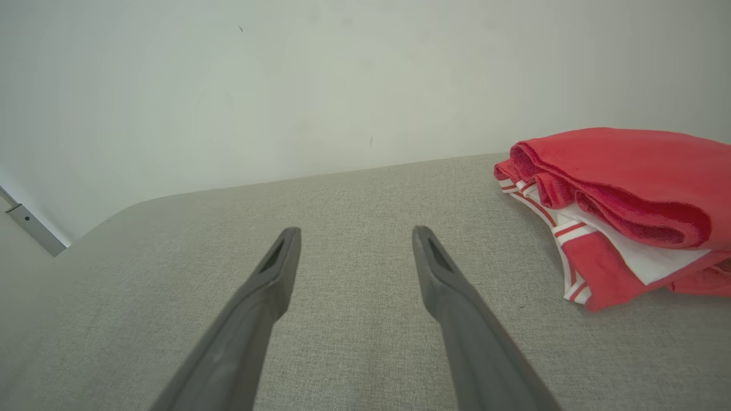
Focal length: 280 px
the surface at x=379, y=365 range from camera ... 18.8 cm
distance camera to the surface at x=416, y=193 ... 33.7 cm
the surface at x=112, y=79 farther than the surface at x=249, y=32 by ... 7.8 cm
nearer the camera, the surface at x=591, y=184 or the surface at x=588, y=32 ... The surface at x=591, y=184
